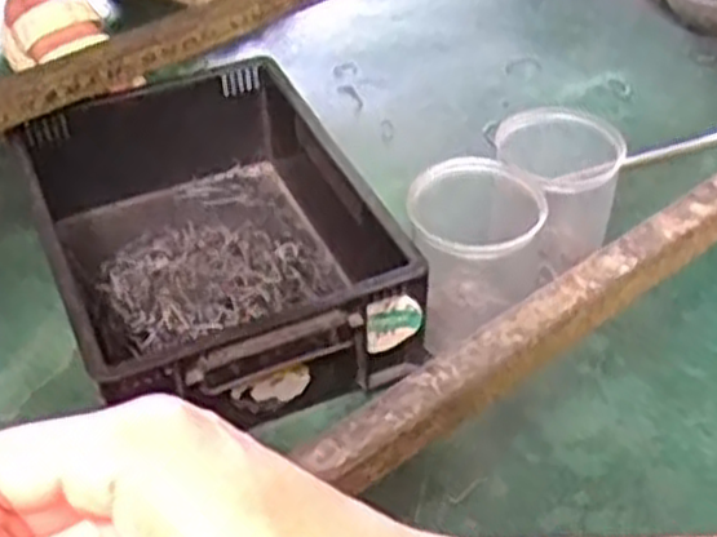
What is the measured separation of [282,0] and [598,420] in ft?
1.591

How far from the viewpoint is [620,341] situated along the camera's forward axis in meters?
0.829

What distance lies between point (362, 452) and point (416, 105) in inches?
24.87

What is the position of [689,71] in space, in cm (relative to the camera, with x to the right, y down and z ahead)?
(38.0, -22.6, 115.4)

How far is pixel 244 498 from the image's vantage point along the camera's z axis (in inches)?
8.51

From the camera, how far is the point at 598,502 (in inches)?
28.08

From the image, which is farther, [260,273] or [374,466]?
[260,273]

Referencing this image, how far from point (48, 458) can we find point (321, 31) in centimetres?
105.7

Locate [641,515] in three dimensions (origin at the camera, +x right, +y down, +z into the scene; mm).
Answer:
(197, 173, 702)

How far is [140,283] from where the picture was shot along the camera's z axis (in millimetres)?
823

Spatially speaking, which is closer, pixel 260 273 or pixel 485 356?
pixel 485 356

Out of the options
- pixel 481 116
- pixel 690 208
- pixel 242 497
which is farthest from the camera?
pixel 481 116

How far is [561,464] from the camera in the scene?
2.442 feet

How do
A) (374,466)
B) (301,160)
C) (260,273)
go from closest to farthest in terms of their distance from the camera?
1. (374,466)
2. (260,273)
3. (301,160)

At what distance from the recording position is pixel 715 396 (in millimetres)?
787

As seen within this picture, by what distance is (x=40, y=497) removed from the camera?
231mm

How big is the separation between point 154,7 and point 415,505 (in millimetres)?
842

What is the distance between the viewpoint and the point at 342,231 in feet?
2.970

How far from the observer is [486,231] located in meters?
0.882

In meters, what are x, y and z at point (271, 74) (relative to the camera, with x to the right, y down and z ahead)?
(-0.079, -0.178, 0.937)

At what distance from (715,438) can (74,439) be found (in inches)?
24.47

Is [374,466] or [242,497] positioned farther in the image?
[374,466]

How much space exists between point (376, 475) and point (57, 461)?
347 mm
